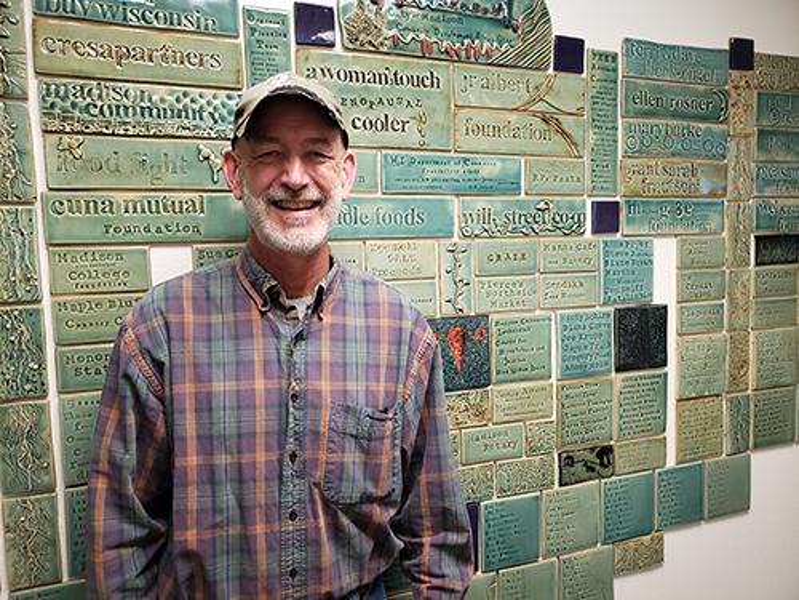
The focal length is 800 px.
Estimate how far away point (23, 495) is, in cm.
138.3
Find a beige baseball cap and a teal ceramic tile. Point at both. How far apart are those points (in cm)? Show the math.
Beige baseball cap: pixel (286, 90), depth ≈ 124.8 cm
Teal ceramic tile: pixel (136, 55), depth ≈ 139.0 cm
Difference across the image ≈ 29.7 cm
Depth difference = 139.0 − 124.8 = 14.2 cm
Distance = √(difference across the image² + depth difference²) = √(29.7² + 14.2²) = 32.9 cm
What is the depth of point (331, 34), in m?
1.50
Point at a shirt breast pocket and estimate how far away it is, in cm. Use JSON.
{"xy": [361, 455], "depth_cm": 135.5}
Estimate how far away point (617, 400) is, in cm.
181.9
